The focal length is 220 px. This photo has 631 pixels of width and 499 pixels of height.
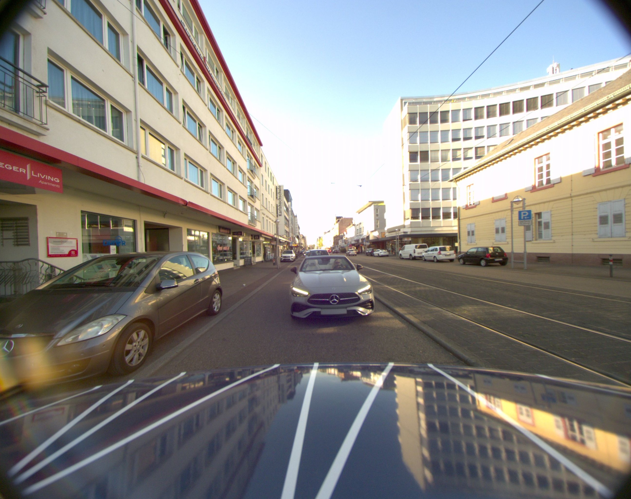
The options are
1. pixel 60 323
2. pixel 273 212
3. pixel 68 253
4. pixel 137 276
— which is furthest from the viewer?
pixel 273 212

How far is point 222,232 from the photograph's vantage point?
52.7 feet

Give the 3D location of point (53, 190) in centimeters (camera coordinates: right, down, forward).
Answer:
(-524, -122, 441)

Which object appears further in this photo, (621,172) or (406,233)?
(406,233)

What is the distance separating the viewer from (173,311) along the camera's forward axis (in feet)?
12.5

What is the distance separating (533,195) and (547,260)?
4.85m

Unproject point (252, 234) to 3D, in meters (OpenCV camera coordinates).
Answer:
(-6.75, -1.82, 23.41)

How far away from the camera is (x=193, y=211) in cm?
922

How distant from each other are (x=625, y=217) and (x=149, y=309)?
2062 centimetres

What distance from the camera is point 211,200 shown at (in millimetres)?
14636

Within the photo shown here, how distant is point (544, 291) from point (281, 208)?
40451 millimetres

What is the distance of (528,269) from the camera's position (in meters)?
14.1

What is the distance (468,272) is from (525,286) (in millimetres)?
5756

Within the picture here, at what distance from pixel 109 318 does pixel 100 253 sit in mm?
7956

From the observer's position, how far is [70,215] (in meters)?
5.99

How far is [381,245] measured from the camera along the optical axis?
5780cm

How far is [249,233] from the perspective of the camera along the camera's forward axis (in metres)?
22.4

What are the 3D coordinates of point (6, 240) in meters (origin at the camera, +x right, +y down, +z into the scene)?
(-7.26, -0.27, 5.18)

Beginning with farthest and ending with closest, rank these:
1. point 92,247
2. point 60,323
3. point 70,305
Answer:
point 92,247, point 70,305, point 60,323

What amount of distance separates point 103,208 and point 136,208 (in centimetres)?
130

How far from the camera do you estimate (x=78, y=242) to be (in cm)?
617

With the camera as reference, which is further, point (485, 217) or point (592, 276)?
point (485, 217)

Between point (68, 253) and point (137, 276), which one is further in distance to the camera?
point (68, 253)
